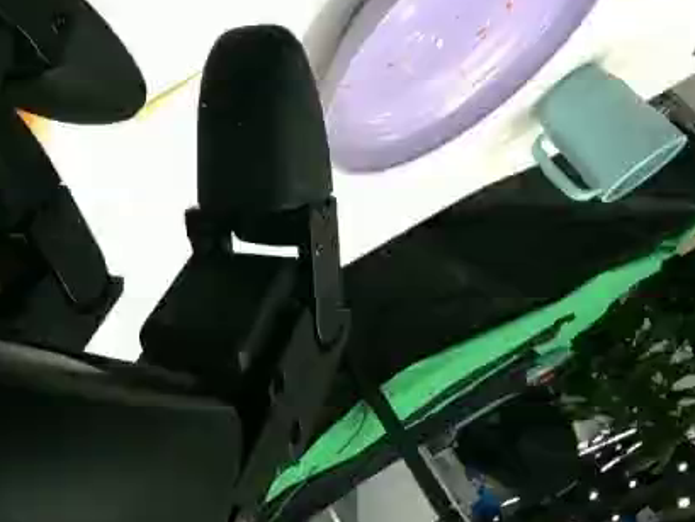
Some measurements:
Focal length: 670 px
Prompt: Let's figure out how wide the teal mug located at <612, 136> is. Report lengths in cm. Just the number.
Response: 10.8

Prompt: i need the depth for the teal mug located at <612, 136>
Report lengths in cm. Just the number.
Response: 51.3

